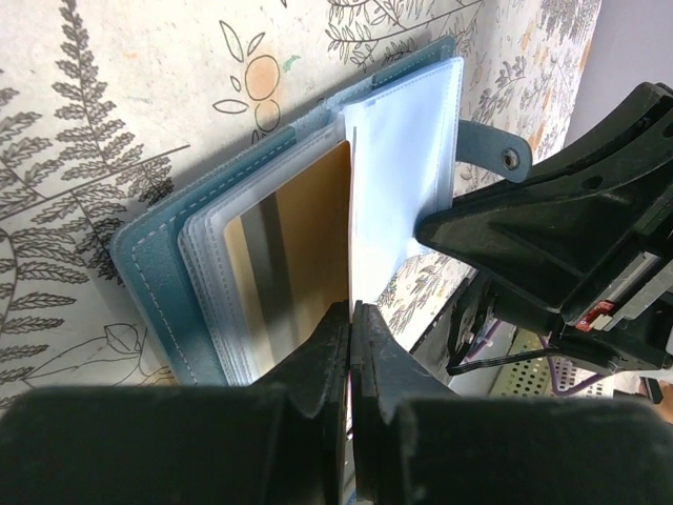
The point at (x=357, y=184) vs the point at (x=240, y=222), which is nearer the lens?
The point at (x=240, y=222)

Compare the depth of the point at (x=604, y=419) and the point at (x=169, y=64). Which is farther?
The point at (x=169, y=64)

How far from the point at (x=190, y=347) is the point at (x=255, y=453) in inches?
3.6 inches

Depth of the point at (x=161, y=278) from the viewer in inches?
4.0 inches

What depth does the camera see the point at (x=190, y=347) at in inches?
4.6 inches

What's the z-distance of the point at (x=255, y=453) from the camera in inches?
1.2 inches

